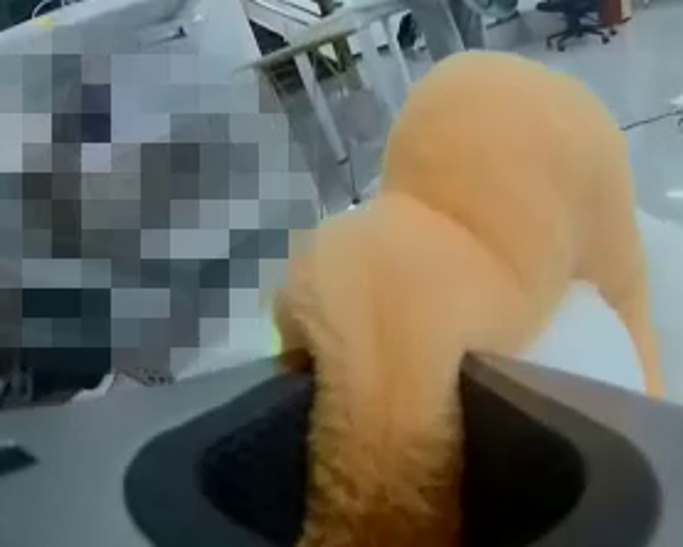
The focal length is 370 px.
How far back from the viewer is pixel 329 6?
3.73 m

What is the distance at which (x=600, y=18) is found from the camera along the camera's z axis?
2.51m

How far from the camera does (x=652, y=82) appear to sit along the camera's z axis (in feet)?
4.38

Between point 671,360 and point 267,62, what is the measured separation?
99.3 centimetres

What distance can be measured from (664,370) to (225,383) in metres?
0.47

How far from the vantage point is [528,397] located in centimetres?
7.8

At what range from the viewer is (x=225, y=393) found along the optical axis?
3.53 inches

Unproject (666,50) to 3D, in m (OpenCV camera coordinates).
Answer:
(2.138, -1.345, 1.563)

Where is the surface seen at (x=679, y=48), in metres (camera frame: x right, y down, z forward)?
(2.234, -1.361, 1.525)

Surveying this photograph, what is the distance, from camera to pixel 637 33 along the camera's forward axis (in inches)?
82.97

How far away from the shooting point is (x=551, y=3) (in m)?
2.37

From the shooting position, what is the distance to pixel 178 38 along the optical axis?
1087mm

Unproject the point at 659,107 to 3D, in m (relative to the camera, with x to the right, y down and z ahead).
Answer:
(1.369, -0.642, 1.132)

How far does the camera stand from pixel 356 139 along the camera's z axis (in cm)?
231.2
